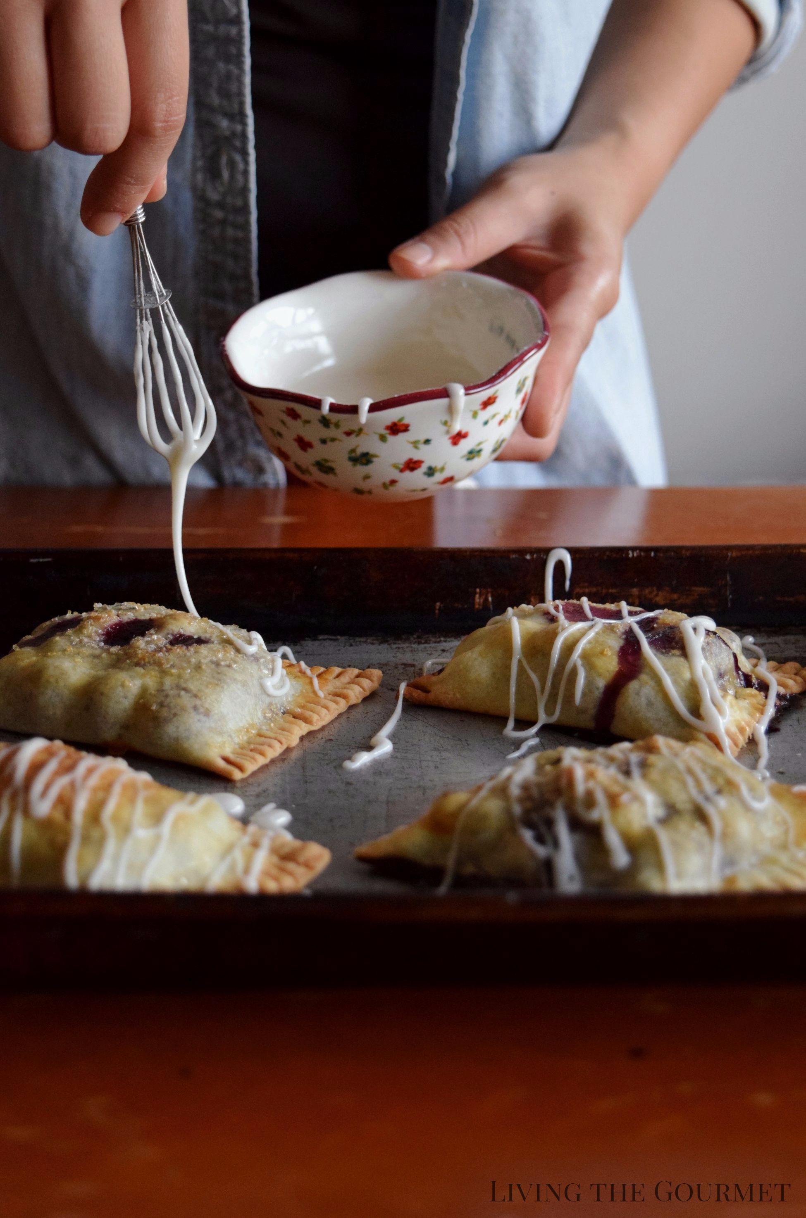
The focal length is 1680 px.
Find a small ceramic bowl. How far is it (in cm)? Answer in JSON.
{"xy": [388, 378], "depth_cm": 64.3}
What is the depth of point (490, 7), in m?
0.716
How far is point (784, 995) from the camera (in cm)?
44.4
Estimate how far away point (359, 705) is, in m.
0.614
